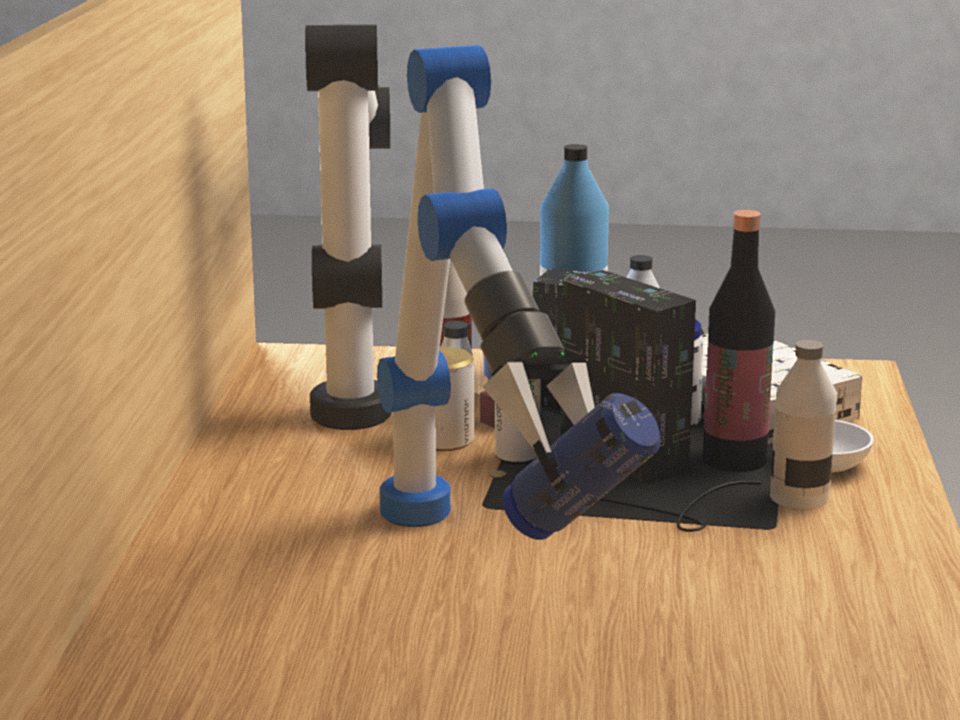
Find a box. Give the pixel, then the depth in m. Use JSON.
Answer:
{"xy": [635, 356], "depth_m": 2.056}

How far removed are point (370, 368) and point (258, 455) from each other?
18.6cm

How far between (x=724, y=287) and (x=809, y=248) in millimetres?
3479

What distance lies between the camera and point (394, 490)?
78.24 inches

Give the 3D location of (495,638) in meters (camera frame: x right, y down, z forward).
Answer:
(0.015, 0.267, 1.744)

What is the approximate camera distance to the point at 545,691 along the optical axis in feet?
5.414

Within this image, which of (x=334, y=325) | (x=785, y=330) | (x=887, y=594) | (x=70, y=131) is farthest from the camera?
(x=785, y=330)

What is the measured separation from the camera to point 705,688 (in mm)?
1655

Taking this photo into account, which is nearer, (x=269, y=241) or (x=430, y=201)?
(x=430, y=201)

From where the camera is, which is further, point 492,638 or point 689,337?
point 689,337

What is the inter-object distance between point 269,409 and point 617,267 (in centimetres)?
306.4

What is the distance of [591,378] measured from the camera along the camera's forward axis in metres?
2.124

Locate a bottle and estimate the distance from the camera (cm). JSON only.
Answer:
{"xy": [739, 358], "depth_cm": 207.3}

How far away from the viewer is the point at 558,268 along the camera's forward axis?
233.7cm

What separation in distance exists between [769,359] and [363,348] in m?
0.498

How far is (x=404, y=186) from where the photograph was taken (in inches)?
226.79

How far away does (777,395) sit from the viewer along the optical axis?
6.588ft

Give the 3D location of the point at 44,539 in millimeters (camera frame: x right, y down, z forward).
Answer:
(-395, 163, 1653)

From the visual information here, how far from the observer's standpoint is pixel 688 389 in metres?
2.084
